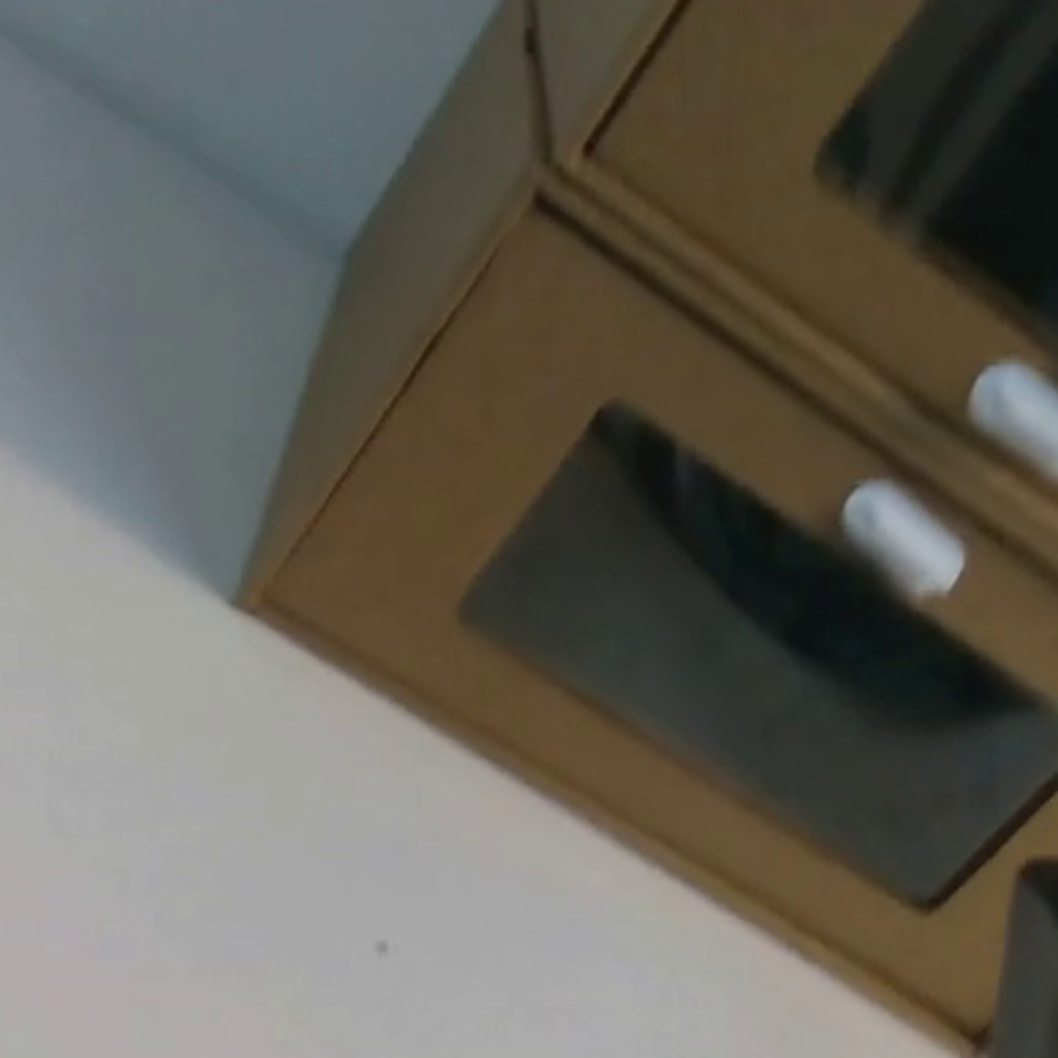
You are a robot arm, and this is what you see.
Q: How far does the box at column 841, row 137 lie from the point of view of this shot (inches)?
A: ~14.8 in
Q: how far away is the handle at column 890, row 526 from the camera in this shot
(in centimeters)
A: ~40.3 cm
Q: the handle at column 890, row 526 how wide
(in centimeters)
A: ~1.8 cm
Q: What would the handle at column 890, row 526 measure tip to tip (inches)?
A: ~1.4 in
